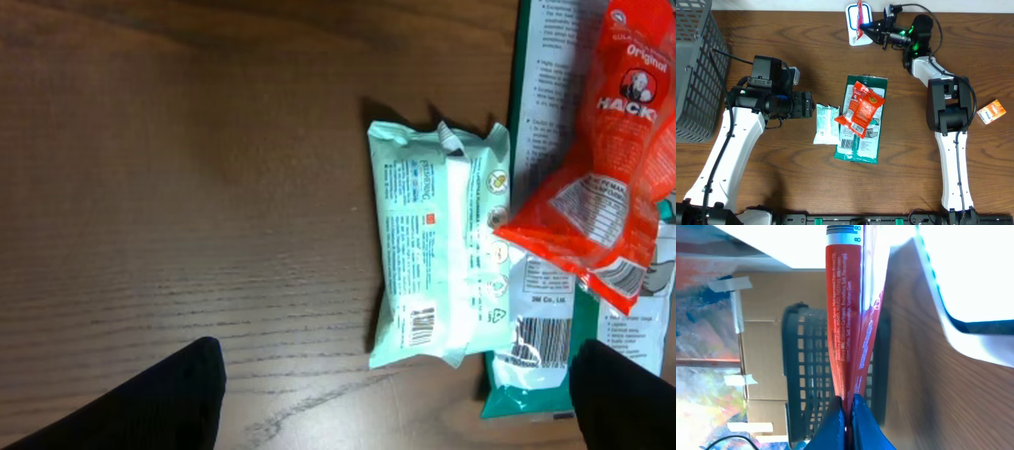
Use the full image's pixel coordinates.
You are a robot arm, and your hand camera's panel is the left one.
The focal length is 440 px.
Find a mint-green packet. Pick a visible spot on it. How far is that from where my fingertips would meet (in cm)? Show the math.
Where the fingertips would meet: at (390, 362), depth ≈ 9.5 cm
Mint-green packet: at (439, 240), depth ≈ 22.6 cm
Forward = object depth − fingertip depth = 22.6 − 9.5 = 13.1 cm
Right of the fingertips ≈ 2.4 cm
Down from the fingertips ≈ -1.7 cm
Total distance = √(forward² + right² + down²) = √(13.1² + 2.4² + (-1.7)²) = 13.4 cm
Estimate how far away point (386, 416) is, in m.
0.26
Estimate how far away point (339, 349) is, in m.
0.24
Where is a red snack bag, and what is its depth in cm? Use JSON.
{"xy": [628, 155], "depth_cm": 21.3}
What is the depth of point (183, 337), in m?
0.22
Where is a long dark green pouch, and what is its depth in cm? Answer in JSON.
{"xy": [553, 46], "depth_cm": 25.0}
